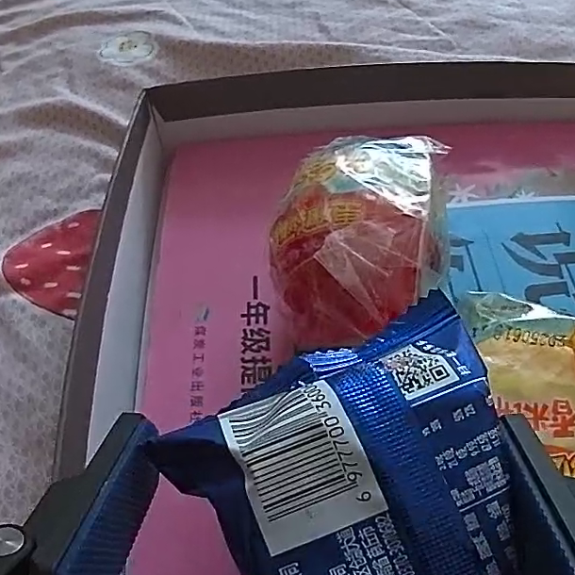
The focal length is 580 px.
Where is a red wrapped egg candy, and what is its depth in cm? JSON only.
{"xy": [356, 238], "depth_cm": 14.5}
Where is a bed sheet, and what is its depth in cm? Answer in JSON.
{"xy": [243, 2], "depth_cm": 32.7}
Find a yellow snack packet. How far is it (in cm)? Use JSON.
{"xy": [545, 398], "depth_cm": 13.6}
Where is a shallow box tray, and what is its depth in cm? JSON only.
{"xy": [139, 153], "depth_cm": 21.2}
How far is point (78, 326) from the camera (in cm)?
15.2
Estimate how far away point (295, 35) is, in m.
0.301
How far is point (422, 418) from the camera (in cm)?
10.4
